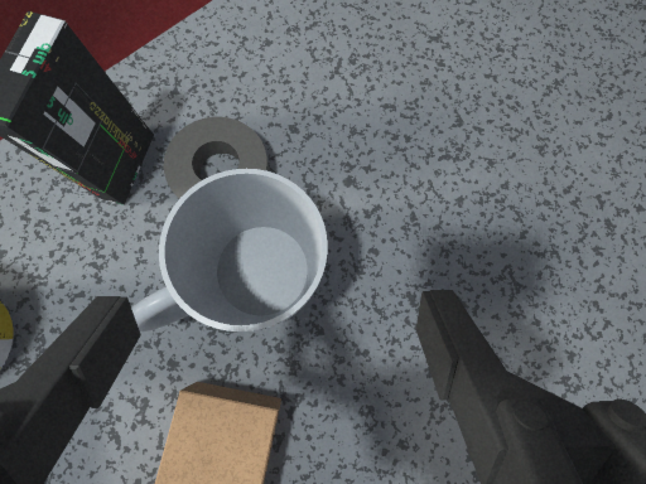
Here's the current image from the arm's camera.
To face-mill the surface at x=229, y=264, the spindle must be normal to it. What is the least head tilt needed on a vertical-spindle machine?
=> Around 0°
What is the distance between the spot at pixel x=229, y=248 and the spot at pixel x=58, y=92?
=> Around 125 mm
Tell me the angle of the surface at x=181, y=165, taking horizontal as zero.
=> Around 0°
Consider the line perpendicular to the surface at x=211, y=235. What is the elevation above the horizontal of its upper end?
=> Around 7°
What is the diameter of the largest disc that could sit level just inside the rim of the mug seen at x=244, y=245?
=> Around 75 mm
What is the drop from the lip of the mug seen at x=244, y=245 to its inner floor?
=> Around 77 mm
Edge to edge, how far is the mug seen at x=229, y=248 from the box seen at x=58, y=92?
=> Around 69 mm
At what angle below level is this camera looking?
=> Around 77°
